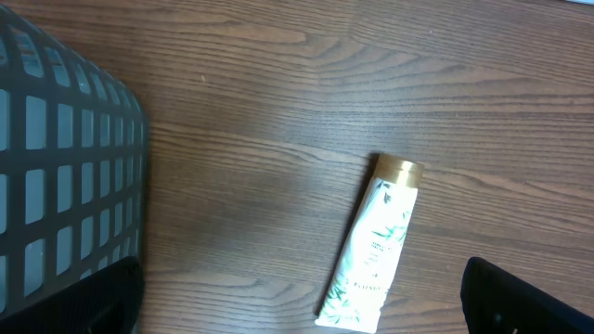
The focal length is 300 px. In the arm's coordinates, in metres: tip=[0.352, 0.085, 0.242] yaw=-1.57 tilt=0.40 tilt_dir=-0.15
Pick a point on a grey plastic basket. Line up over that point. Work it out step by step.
Grey plastic basket: pixel (75, 125)
Going straight down, the gripper lands at: (283, 185)
Gap right in the picture: about -0.127 m
Gap up in the picture: about 0.053 m
Picture right, in the arm's axes = (cos(yaw), sin(yaw)) = (cos(-1.57), sin(-1.57)) = (0.001, -1.000)
Picture up, in the arm's axes = (-sin(yaw), cos(yaw)) = (1.000, 0.001)
Move = gap right * picture right + gap up * picture up = -0.127 * (0.001, -1.000) + 0.053 * (1.000, 0.001) = (0.053, 0.127) m
Target = tip + move = (0.352, 0.085) + (0.053, 0.127) = (0.405, 0.212) m
Distance to move = sqrt(0.053^2 + 0.127^2) = 0.138 m
Lined up before the move (within 0.02 m)? 0.138 >= 0.02, so no
